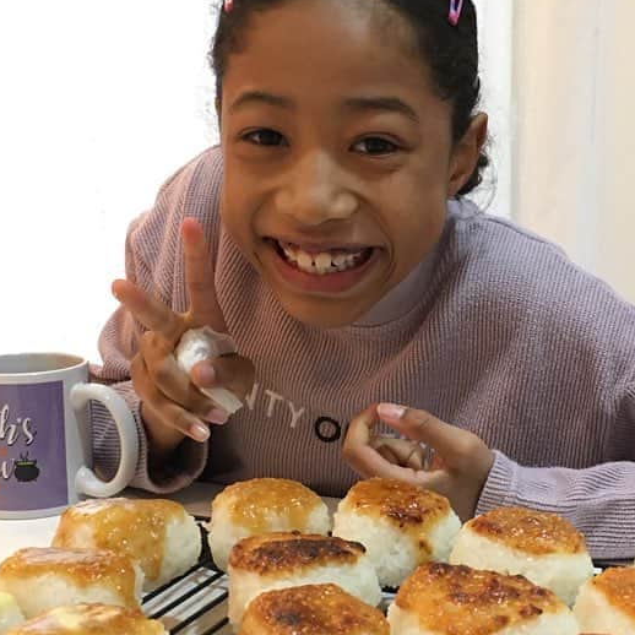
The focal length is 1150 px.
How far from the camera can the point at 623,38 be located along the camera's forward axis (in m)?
2.18

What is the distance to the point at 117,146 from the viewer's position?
7.75ft

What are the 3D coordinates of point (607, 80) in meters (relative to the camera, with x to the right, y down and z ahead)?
(0.55, -0.45, 2.20)

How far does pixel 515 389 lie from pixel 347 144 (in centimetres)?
38

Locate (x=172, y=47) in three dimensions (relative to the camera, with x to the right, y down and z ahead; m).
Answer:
(-0.28, -0.53, 2.33)

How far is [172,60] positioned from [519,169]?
72cm

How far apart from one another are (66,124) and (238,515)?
1598 millimetres

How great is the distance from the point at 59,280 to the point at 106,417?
3.66 feet

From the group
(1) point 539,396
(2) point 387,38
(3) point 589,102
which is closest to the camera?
(2) point 387,38

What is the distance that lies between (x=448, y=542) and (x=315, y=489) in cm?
48

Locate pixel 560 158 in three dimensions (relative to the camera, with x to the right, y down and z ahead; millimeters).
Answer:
(471, -307, 2225)

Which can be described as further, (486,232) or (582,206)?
(582,206)

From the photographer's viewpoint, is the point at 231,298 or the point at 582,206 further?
the point at 582,206

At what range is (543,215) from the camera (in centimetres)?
226

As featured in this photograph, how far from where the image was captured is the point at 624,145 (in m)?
2.20

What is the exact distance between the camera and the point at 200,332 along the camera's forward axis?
126 centimetres

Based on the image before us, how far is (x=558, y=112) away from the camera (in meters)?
2.21

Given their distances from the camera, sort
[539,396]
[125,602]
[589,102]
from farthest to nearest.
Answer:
[589,102], [539,396], [125,602]

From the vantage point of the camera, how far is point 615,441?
1.29m

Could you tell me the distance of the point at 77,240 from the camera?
2338mm

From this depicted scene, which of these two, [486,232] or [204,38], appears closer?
[486,232]

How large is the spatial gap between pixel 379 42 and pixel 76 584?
58 centimetres

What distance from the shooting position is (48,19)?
90.3 inches
